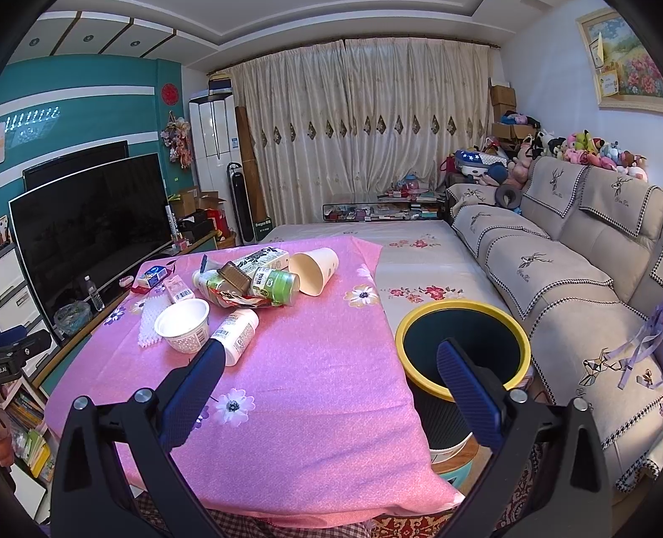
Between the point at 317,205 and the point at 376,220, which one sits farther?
the point at 317,205

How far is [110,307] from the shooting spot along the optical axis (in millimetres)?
1168

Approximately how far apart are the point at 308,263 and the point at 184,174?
104.96 inches

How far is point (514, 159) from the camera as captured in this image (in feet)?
5.917

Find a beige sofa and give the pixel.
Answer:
[555,268]

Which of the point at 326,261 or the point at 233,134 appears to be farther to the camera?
the point at 233,134

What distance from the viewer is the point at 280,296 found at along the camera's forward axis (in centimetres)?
39.9

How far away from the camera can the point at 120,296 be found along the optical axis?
1260mm

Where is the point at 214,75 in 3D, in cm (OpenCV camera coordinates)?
(-128.0, -211.6, 201.1)

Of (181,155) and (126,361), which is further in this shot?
(181,155)

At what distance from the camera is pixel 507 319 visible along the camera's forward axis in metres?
0.378

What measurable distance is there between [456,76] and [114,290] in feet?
12.286

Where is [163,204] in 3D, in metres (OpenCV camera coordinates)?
(-1.499, -0.580, 1.906)

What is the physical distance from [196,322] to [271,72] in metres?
3.162

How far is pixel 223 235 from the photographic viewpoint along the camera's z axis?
248.9cm

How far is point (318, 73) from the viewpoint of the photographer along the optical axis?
2.304 metres

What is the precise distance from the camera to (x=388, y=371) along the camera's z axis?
0.284 m

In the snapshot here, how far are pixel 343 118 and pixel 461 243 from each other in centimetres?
186.6
